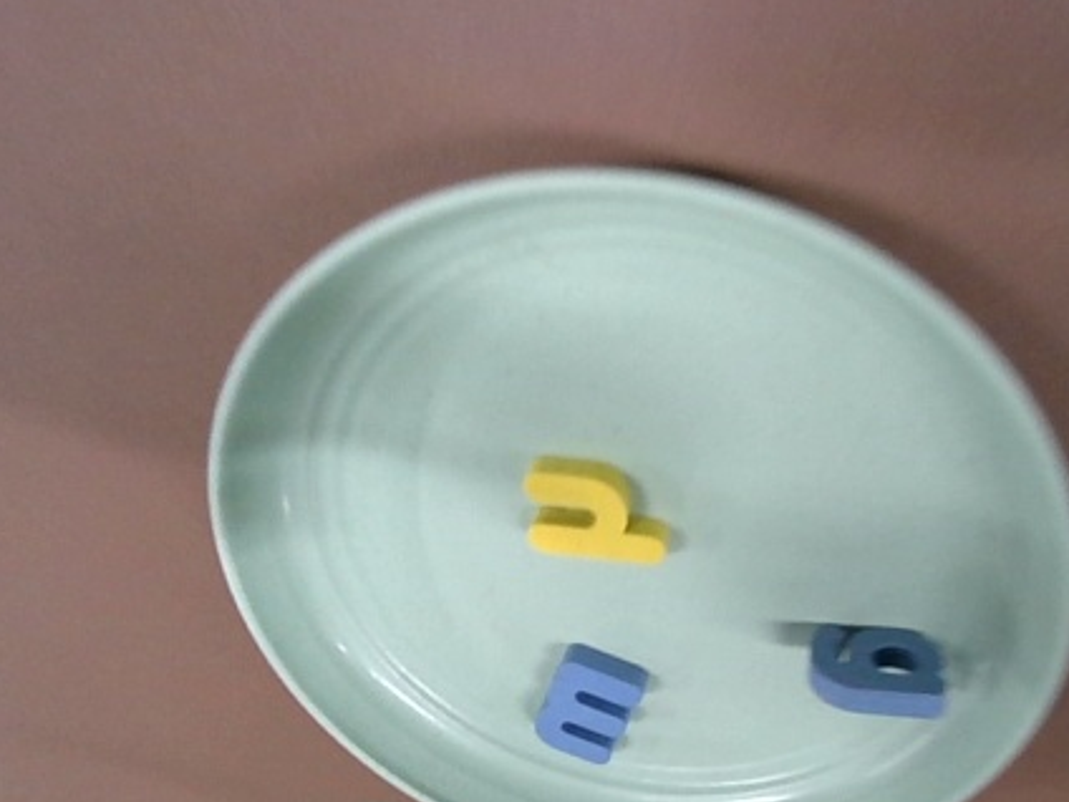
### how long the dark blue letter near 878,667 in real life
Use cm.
3.2 centimeters.

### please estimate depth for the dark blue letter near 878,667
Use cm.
24.6 centimeters.

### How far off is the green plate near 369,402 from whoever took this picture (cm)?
22.8 centimeters.

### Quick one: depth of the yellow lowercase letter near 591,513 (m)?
0.237 meters.

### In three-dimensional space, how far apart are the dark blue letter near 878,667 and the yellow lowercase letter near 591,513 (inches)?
3.2 inches.

